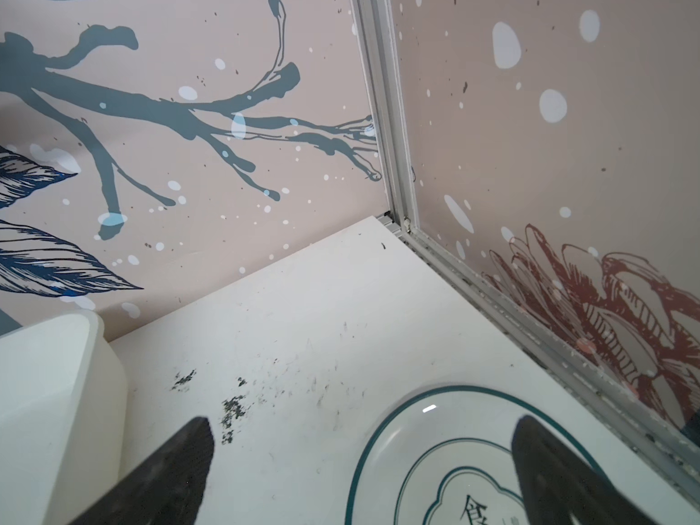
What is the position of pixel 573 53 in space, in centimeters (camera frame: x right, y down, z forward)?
(15.0, -13.1, 19.6)

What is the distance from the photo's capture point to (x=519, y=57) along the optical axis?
9.14 inches

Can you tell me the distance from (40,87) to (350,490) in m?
0.484

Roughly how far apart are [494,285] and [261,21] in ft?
1.418

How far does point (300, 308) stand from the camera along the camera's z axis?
16.29 inches

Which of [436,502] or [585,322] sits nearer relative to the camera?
[436,502]

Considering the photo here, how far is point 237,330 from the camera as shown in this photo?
1.351 ft

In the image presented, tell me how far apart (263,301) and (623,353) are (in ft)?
1.349

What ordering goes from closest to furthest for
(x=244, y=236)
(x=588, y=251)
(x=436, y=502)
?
(x=436, y=502), (x=588, y=251), (x=244, y=236)

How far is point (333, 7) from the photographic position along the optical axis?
1.274 feet

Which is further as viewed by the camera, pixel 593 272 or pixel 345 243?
pixel 345 243

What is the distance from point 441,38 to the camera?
0.306m

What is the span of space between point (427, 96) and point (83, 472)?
47.1 centimetres

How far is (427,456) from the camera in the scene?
250 mm

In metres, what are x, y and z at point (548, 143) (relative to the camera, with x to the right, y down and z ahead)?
(0.163, -0.091, 0.242)

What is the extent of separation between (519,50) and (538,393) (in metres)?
0.266

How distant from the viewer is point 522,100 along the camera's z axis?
0.809 feet

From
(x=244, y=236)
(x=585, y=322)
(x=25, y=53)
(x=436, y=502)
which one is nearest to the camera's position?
(x=436, y=502)

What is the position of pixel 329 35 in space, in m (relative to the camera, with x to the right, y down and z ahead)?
(-0.027, -0.284, 0.402)

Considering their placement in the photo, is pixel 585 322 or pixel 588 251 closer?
pixel 588 251

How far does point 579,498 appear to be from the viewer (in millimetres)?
65

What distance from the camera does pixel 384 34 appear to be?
391mm

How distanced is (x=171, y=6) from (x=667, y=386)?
23.22 inches
